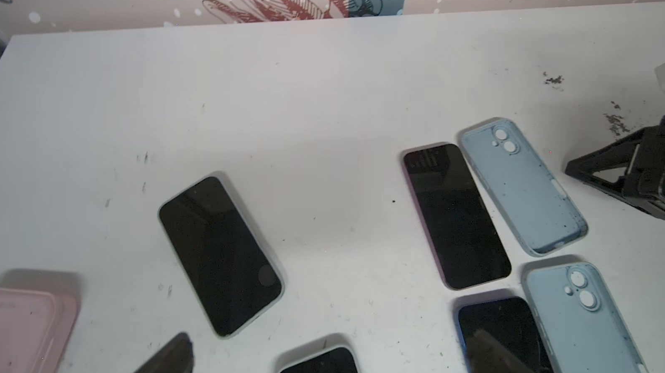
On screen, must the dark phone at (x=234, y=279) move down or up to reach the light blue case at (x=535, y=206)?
up
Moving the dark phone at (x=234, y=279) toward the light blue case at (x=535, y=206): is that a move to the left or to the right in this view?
right
